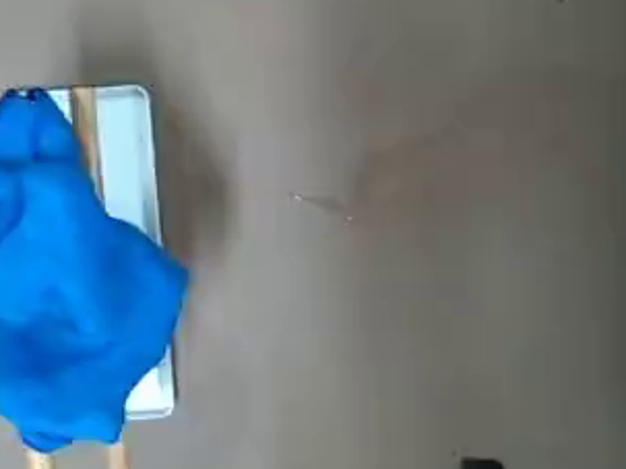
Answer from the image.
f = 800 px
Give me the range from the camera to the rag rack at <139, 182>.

0.556 m

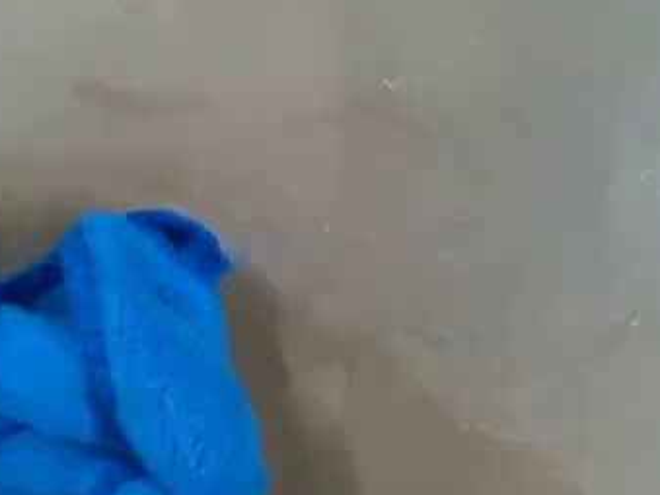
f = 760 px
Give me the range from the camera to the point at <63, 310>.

0.135 m

